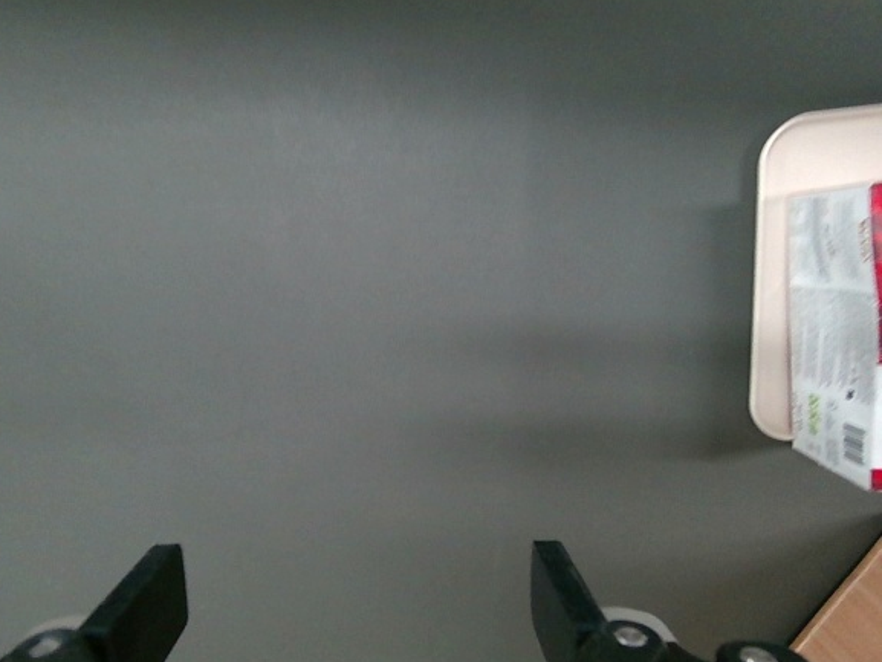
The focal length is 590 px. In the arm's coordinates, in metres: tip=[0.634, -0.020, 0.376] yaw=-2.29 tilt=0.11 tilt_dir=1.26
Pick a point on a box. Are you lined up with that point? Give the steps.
Box: at (836, 334)
Where the gripper would land: (423, 329)
Offset right in the picture ≈ 0.307 m
Offset up in the picture ≈ 0.009 m
Picture right, in the arm's axes = (cos(yaw), sin(yaw)) = (cos(-2.29), sin(-2.29)) = (-0.659, -0.752)
Picture up, in the arm's axes = (-sin(yaw), cos(yaw)) = (0.752, -0.659)
Move = offset right * picture right + offset up * picture up = 0.307 * (-0.659, -0.752) + 0.009 * (0.752, -0.659) = (-0.196, -0.237) m
Target = tip + move = (0.634, -0.020) + (-0.196, -0.237) = (0.438, -0.257) m
Length of the move = sqrt((-0.196)^2 + (-0.237)^2) = 0.308 m
Lined up (within 0.02 m)? 0.308 >= 0.02, so no
